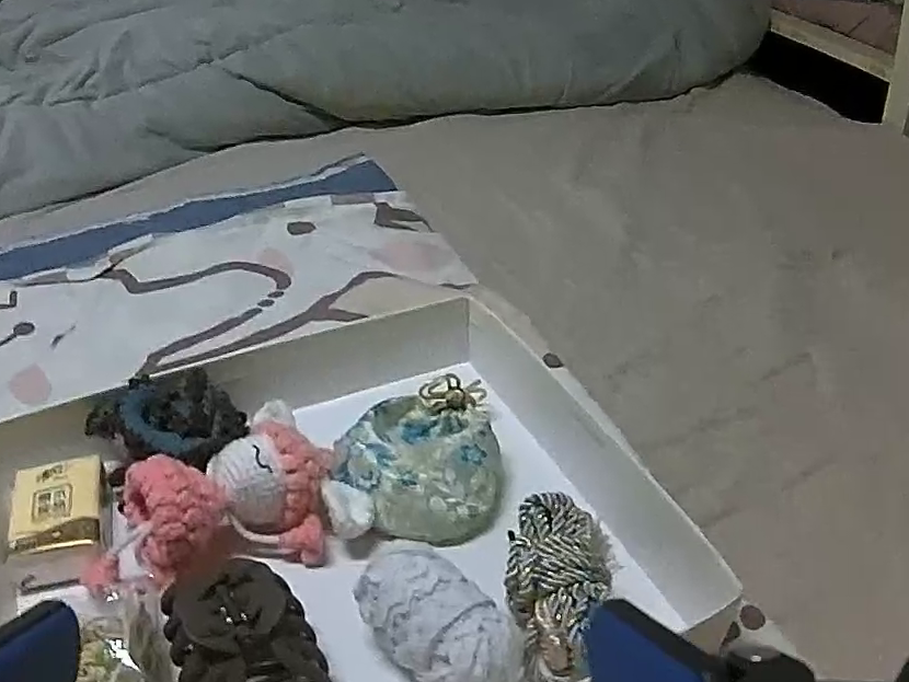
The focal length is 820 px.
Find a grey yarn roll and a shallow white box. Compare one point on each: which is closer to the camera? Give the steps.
Grey yarn roll: at (435, 622), depth: about 32.3 cm
Shallow white box: at (351, 380), depth: about 50.8 cm
Comparison: 32.3 < 50.8
Closer: grey yarn roll
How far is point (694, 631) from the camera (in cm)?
30.6
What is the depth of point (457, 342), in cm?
52.0
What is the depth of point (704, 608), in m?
0.332
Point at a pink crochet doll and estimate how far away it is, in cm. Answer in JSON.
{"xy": [271, 488], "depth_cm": 39.4}
